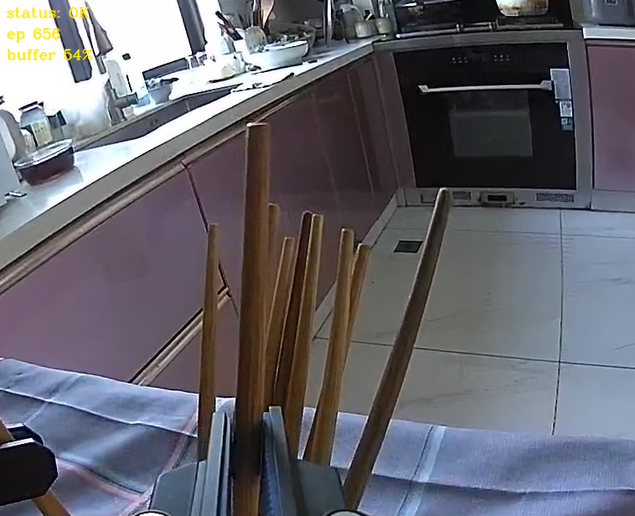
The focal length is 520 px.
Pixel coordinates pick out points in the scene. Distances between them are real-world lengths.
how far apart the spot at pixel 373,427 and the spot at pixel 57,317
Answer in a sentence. The spot at pixel 373,427 and the spot at pixel 57,317 sit about 73 cm from each other.
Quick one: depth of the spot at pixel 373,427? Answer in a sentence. Relative to the camera, the spot at pixel 373,427 sits at a depth of 15 cm.
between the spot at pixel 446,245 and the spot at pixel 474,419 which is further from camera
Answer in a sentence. When the spot at pixel 446,245 and the spot at pixel 474,419 are compared by camera distance, the farther is the spot at pixel 446,245.
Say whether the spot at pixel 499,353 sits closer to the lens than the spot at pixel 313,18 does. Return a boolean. True
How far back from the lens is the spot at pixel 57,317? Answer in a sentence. The distance from the camera to the spot at pixel 57,317 is 74 cm.
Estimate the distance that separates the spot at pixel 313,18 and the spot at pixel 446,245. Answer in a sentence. Measured in 3D, the distance from the spot at pixel 313,18 to the spot at pixel 446,245 is 133 cm.
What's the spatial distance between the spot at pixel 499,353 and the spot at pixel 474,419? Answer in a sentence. A string stretched from the spot at pixel 499,353 to the spot at pixel 474,419 would measure 26 cm.
